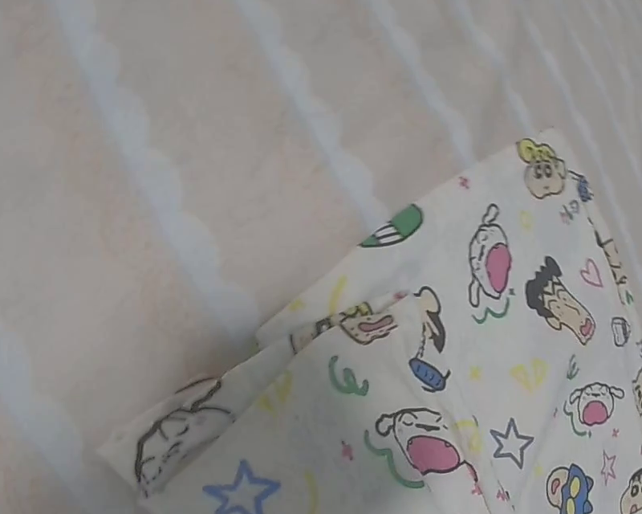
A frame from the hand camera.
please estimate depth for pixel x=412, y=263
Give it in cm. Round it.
20 cm.
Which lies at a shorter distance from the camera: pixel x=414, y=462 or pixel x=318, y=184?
Pixel x=414, y=462.
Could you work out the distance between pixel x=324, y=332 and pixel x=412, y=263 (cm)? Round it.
6 cm.
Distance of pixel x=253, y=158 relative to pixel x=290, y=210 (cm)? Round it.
3 cm.
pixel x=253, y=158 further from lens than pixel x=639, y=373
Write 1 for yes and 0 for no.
0
